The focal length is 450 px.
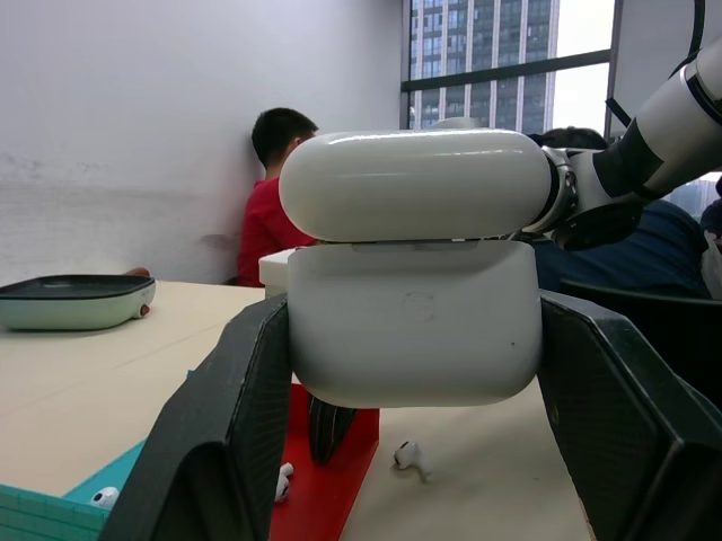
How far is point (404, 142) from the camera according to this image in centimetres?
7.9

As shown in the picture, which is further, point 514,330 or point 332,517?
point 332,517

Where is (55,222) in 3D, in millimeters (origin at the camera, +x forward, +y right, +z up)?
(859, -578, 100)

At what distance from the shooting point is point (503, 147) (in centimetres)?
7.9

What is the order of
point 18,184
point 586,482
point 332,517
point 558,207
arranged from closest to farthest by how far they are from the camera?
point 586,482
point 332,517
point 558,207
point 18,184

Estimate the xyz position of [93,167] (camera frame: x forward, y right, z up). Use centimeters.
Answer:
(93.5, -55.1, 22.6)

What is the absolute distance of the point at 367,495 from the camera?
0.826ft

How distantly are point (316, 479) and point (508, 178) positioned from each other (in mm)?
231

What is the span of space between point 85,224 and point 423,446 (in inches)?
35.09

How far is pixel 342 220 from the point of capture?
0.08m

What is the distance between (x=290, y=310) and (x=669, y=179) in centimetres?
31.4

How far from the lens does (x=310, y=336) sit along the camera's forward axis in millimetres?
87

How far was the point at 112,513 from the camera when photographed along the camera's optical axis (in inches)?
2.06

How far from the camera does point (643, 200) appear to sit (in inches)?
12.48

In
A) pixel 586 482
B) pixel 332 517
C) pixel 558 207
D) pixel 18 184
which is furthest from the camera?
pixel 18 184

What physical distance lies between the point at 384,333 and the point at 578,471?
41 millimetres

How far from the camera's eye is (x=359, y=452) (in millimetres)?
283

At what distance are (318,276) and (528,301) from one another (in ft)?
0.14

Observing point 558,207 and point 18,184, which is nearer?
point 558,207

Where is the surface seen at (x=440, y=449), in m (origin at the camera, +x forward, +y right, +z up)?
(0.299, 0.059, -0.119)

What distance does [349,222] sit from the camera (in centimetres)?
8.2

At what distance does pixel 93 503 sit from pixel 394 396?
0.21 meters

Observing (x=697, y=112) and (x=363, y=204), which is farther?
(x=697, y=112)
